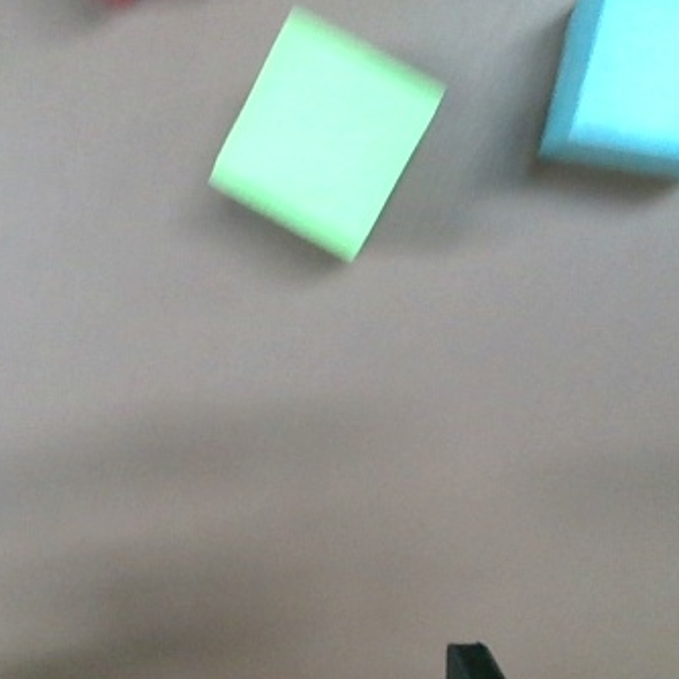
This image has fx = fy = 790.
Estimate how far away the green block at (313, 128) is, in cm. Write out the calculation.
True size ≈ 5.9 cm
Opposite edges: (251, 95), (399, 175)
Size in pixels = √((399 - 251)² + (175 - 95)²) = 168 px
Depth = focal length · true size / size in pixels = 790 · 5.9 / 168 = 27.7 cm
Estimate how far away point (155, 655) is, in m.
0.386
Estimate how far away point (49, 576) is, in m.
0.386
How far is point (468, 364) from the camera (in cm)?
34.0
